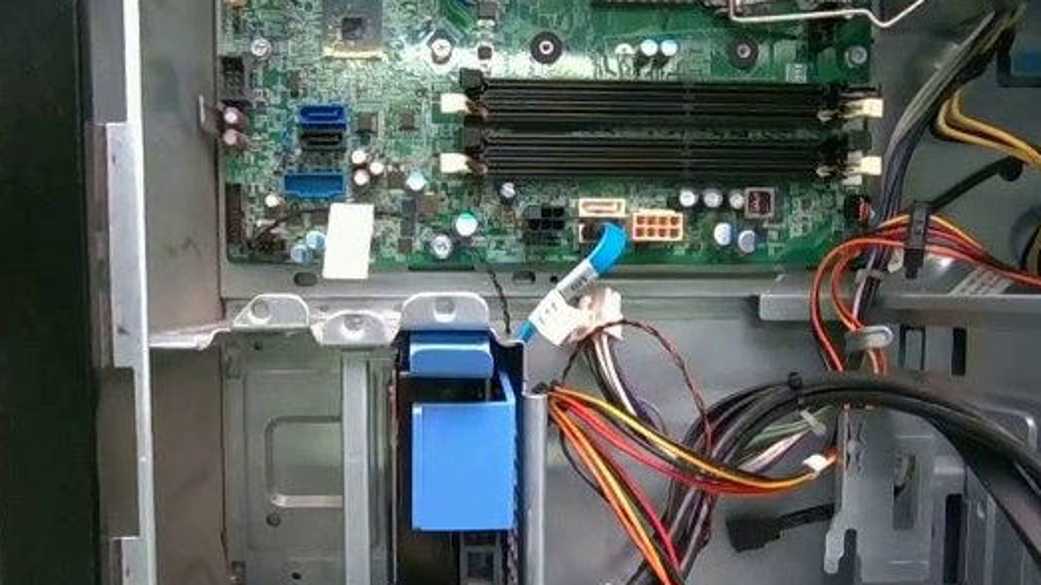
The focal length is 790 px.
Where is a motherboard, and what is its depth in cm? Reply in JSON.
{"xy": [482, 48], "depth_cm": 28.9}
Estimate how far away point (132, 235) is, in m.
0.143
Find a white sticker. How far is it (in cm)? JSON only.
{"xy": [349, 231], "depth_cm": 23.5}
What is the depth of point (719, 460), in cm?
26.5
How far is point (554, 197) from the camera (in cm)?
29.3
